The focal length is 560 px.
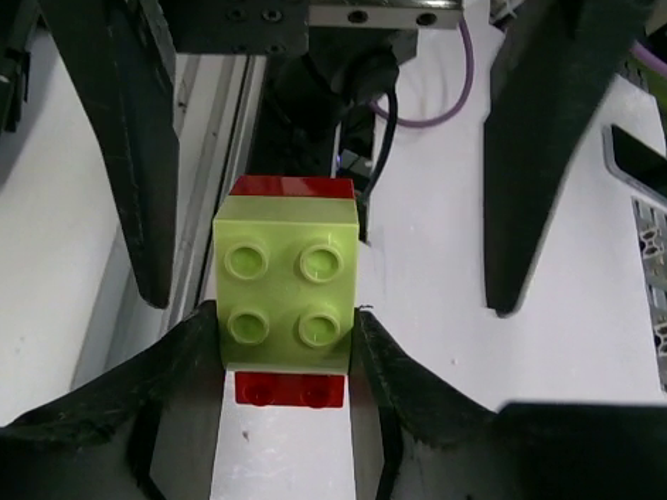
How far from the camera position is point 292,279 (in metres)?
0.125

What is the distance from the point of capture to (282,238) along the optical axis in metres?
0.121

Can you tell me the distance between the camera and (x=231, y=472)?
347 mm

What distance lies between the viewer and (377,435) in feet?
0.276

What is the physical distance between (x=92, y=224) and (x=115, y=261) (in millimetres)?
29

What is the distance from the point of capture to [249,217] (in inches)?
4.81

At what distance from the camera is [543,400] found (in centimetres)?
51.5

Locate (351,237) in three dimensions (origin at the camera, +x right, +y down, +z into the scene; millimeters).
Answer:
(4, -3, 122)

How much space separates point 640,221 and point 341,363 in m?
0.696

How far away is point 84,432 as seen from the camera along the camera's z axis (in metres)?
0.064

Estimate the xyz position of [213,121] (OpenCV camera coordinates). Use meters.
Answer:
(-0.100, -0.107, 0.458)

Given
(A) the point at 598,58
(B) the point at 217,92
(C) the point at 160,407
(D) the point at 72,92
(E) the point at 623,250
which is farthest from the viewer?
(E) the point at 623,250

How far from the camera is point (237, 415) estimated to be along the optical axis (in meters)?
0.362

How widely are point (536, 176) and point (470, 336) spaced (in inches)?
15.51

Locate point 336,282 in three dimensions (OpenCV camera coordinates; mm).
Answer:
(1, 7, 125)

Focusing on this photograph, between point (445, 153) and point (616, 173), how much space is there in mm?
282

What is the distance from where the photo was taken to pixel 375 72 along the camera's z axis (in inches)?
14.40

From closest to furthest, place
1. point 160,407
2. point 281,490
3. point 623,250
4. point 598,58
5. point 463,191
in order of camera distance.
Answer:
1. point 160,407
2. point 598,58
3. point 281,490
4. point 463,191
5. point 623,250

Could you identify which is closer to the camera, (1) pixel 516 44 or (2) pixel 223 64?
(1) pixel 516 44

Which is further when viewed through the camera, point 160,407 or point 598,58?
point 598,58

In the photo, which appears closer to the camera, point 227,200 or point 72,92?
point 227,200

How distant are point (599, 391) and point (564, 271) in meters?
0.126

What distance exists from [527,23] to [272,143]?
1.087 ft
